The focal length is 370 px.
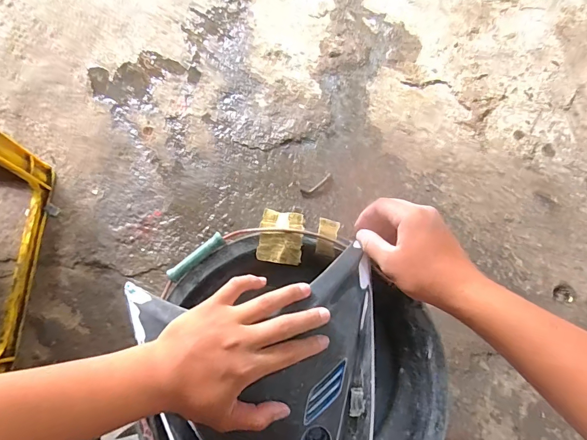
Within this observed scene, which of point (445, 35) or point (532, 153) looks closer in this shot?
point (532, 153)

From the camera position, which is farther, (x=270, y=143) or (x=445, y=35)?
(x=445, y=35)

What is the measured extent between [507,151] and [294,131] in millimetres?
434

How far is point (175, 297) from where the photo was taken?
1.354ft

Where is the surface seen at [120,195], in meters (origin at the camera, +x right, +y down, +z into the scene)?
(-0.338, -0.048, 0.717)

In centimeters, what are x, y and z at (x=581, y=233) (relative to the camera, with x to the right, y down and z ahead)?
(55.6, 2.7, 71.2)

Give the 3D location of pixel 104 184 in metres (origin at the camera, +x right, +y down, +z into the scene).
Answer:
(-0.375, -0.070, 0.728)

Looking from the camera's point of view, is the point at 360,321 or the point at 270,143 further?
the point at 270,143

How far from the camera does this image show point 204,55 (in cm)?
80.3

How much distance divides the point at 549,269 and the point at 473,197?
191 millimetres

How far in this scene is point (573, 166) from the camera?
748 mm

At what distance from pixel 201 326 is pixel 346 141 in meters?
0.522

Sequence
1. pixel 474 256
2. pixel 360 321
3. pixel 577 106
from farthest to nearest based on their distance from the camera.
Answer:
pixel 577 106 → pixel 474 256 → pixel 360 321

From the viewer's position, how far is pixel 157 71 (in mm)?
791

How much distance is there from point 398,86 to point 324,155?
0.233m

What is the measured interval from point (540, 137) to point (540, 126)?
0.028 metres

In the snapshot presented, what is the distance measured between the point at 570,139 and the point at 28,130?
111.1cm

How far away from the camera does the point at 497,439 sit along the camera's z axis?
61.4 cm

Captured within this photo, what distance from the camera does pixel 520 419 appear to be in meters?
0.633

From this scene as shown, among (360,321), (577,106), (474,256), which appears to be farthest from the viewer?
(577,106)

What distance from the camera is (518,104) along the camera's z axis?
776mm

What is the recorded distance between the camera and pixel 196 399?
32.1cm

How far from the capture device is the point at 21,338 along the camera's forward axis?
0.634 m
